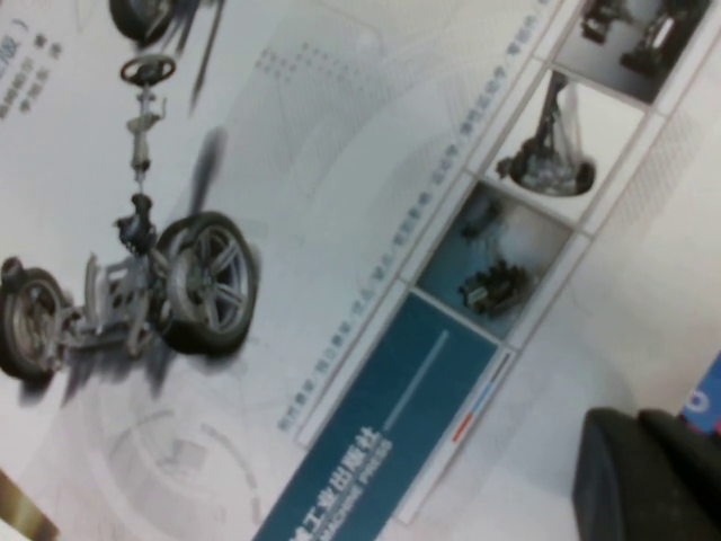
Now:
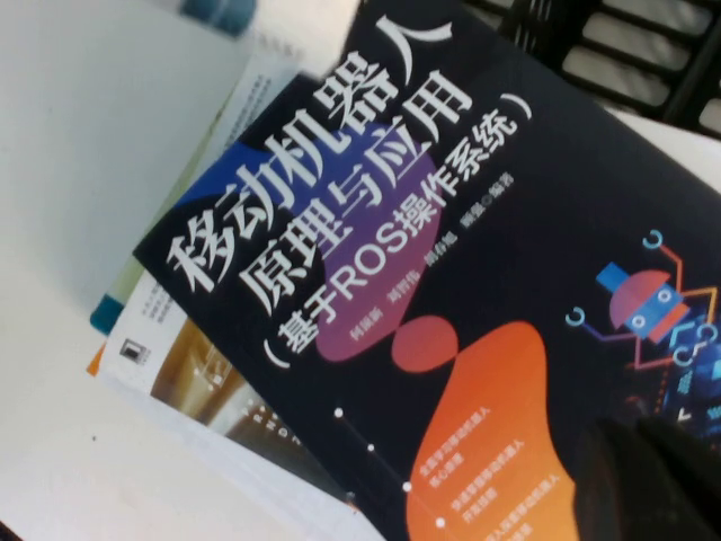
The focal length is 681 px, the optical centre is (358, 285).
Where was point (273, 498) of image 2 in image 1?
out of view
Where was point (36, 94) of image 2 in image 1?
out of view
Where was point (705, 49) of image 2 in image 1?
out of view
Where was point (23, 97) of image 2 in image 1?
out of view
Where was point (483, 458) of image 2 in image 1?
out of view
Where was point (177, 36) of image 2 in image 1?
out of view
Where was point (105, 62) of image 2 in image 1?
out of view
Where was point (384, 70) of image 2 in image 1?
out of view
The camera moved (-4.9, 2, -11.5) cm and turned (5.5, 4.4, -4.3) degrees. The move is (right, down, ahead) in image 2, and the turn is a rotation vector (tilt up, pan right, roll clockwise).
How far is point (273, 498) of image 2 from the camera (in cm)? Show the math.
Match in image 1: out of view, so can't triangulate
Depth ≈ 31.2 cm
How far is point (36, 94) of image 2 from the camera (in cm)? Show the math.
Match in image 1: out of view, so can't triangulate
Depth ≈ 52.2 cm
